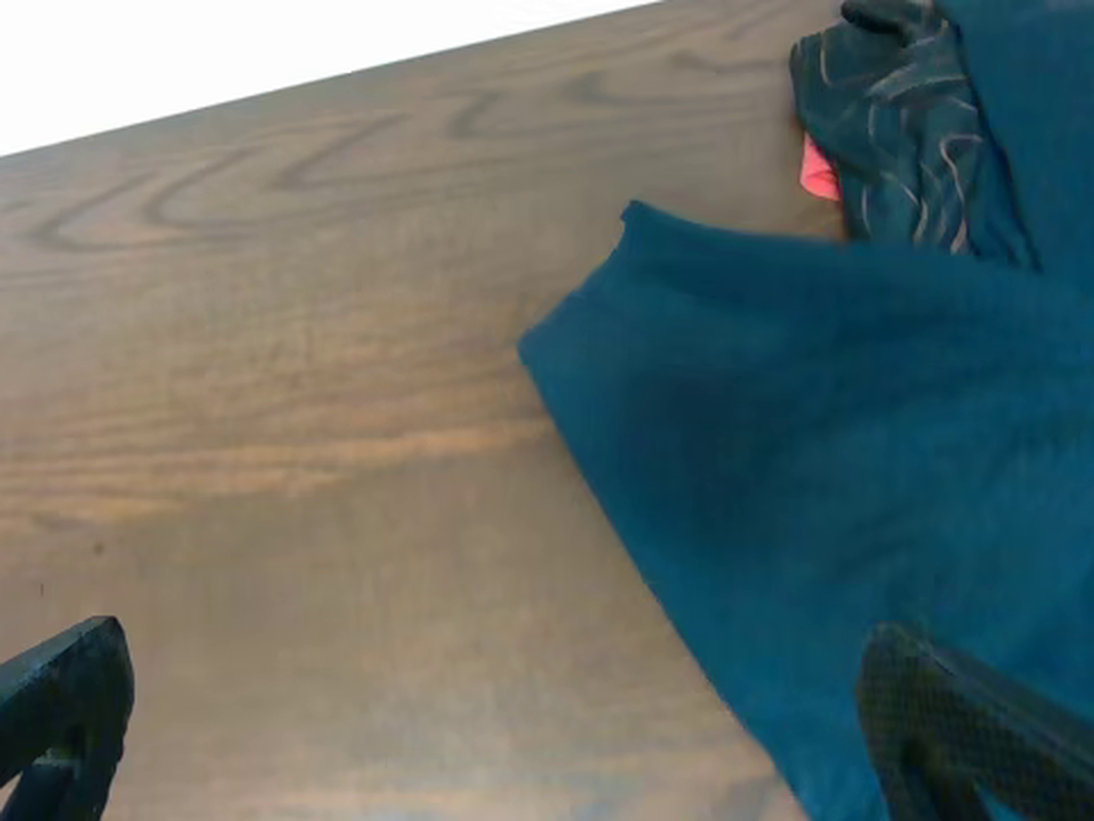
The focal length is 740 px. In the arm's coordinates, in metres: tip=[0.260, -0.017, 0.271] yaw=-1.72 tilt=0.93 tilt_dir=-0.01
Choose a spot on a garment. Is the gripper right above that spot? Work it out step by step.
Garment: pixel (894, 124)
Spot straight below the gripper: (606, 769)
Error right in the image ~ 0.187 m
Error up in the image ~ 0.324 m
Image right, in the arm's axes = (cos(yaw), sin(yaw)) = (cos(-1.72), sin(-1.72)) = (-0.149, -0.989)
Image up, in the arm's axes = (-sin(yaw), cos(yaw)) = (0.989, -0.149)
Move = error right * image right + error up * image up = 0.187 * (-0.149, -0.989) + 0.324 * (0.989, -0.149) = (0.293, -0.233) m
Goal = tip + move = (0.260, -0.017) + (0.293, -0.233) = (0.553, -0.250) m
Length of the move = sqrt(0.293**2 + (-0.233)**2) = 0.374 m
Lined up (within 0.02 m)? 0.374 >= 0.02, so no
